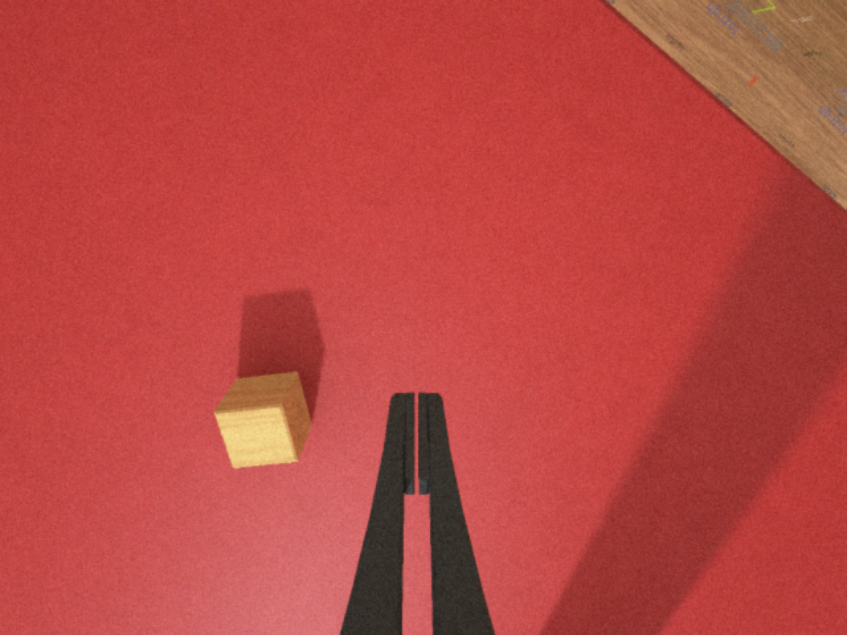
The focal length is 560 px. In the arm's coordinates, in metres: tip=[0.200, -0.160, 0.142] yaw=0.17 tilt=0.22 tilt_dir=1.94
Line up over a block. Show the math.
Block: pixel (264, 420)
Spot straight below the gripper: (426, 272)
Offset right in the picture ≈ -0.066 m
Offset up in the picture ≈ -0.054 m
Picture right, in the arm's axes = (cos(yaw), sin(yaw)) = (cos(0.17), sin(0.17)) = (0.986, 0.169)
Picture up, in the arm's axes = (-sin(yaw), cos(yaw)) = (-0.169, 0.986)
Move = offset right · picture right + offset up · picture up = -0.066 · (0.986, 0.169) + (-0.054) · (-0.169, 0.986) = (-0.056, -0.064) m
Target = tip + move = (0.200, -0.160) + (-0.056, -0.064) = (0.144, -0.224) m
Length of the move = √((-0.056)² + (-0.064)²) = 0.085 m
Lined up before the move (within 0.02 m)? 0.085 ≥ 0.02, so no
